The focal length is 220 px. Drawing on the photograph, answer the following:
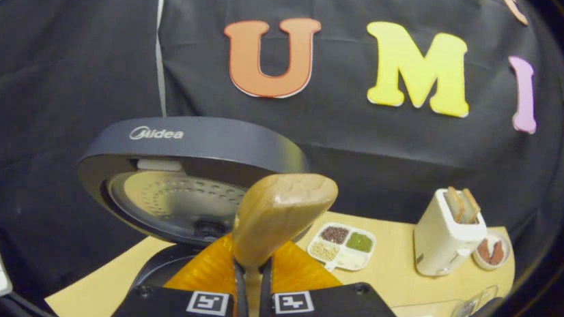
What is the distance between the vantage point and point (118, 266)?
0.341 meters

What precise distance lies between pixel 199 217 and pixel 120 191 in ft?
0.302

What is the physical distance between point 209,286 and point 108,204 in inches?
5.98

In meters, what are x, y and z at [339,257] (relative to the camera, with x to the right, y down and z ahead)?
(0.146, 0.271, 0.474)

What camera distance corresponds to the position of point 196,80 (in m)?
0.719

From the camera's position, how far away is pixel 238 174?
0.377ft

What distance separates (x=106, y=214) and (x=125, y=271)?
0.511 metres

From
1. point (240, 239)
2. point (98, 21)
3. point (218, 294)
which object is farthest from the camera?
point (98, 21)

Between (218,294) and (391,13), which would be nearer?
(218,294)

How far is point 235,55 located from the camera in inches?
26.38

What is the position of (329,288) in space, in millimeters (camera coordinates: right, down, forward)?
(22, 60, 74)

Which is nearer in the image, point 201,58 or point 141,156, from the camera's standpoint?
point 141,156

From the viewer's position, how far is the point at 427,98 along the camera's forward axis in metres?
0.572

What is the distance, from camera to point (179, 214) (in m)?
0.212

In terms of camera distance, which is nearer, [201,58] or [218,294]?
[218,294]

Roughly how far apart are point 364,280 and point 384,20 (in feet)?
2.712

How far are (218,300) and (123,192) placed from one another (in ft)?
0.520

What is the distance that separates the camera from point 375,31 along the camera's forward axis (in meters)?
0.543

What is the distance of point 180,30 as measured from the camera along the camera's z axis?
0.648 metres

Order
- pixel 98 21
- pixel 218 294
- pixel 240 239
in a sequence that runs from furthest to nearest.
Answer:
pixel 98 21 → pixel 240 239 → pixel 218 294

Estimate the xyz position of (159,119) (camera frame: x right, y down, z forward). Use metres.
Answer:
(-0.072, -0.026, 0.114)

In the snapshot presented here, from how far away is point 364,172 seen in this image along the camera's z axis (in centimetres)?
69.8

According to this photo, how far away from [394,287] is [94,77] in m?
1.116
